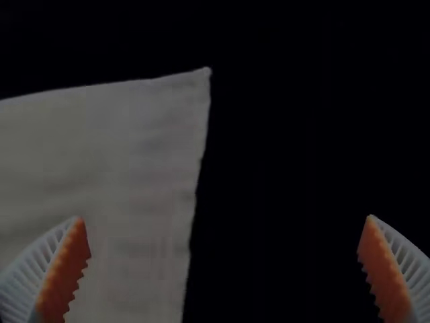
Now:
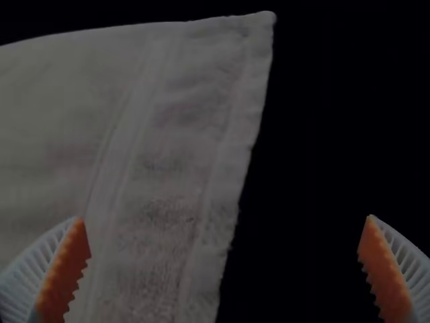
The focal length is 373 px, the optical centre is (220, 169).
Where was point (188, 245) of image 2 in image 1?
[163, 224]
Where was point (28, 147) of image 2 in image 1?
[49, 174]
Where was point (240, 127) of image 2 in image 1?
[191, 149]
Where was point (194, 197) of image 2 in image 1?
[165, 194]
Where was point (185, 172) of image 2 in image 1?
[158, 180]
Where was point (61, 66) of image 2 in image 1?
[66, 114]
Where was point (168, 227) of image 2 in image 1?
[150, 214]
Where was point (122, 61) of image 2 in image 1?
[111, 110]
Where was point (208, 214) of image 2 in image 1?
[174, 204]
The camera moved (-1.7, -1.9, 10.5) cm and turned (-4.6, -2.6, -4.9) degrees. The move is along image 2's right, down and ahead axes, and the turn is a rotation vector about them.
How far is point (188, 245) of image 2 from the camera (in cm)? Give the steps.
Same point in image 1: (163, 224)
Lens distortion: small
Without the rotation = (163, 224) rotated by (4.6, 2.6, 4.9) degrees = (177, 189)
Shift in y = 189 - 245 = -56 px
Pixels from centre = 189 - 169 = 20 px
Depth = (focal length * move down - pixels from centre * move ahead) / shift = (373 * (-1.9) - 20 * 10.5) / (-56) = (-708.7 - 210) / (-56) = -918.7 / (-56) = 16.4 cm
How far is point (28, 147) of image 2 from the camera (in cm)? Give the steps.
Same point in image 1: (49, 174)
Lens distortion: too large to triangulate
Depth by eye ~ 21.2 cm
